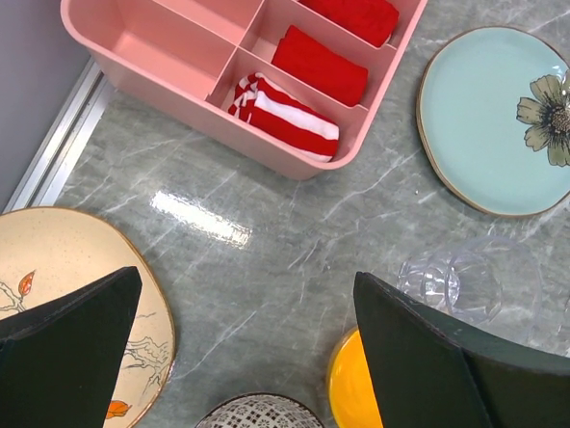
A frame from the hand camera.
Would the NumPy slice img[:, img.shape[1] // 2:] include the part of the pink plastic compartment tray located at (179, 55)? no
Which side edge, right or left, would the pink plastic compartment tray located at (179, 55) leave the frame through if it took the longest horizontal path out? right
